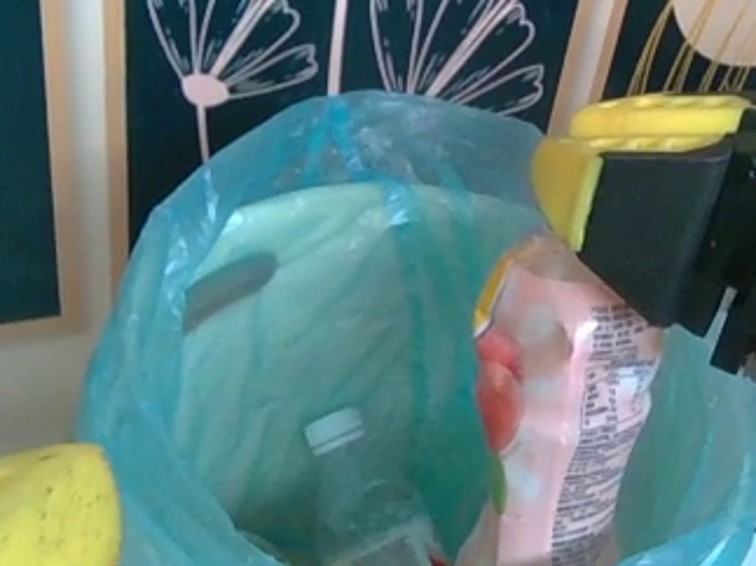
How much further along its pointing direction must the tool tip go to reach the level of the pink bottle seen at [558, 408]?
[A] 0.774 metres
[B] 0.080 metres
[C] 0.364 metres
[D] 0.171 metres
[D] 0.171 metres
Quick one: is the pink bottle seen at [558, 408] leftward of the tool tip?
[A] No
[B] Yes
[A] No
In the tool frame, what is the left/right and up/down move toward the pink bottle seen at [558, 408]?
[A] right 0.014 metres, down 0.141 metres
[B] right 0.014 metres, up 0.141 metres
[A] right 0.014 metres, down 0.141 metres
